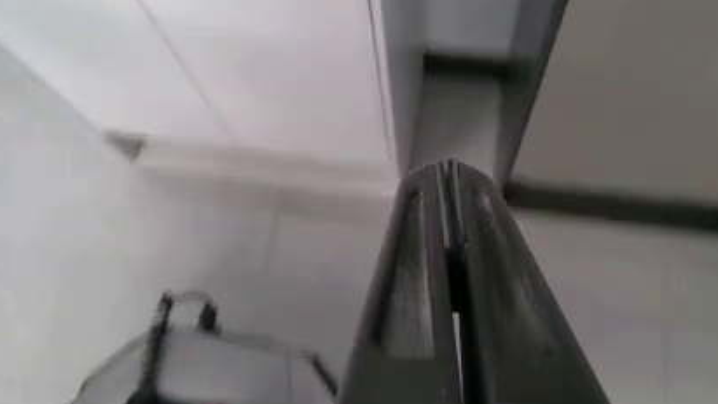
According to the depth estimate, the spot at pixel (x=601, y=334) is 42.7 inches from the camera.
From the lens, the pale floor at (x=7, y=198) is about 50.0 inches away.
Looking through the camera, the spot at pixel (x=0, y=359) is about 46.2 inches away.
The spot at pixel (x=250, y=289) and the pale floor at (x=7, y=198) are 22.4 inches apart.
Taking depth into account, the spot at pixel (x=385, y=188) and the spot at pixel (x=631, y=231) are 20.2 inches apart.
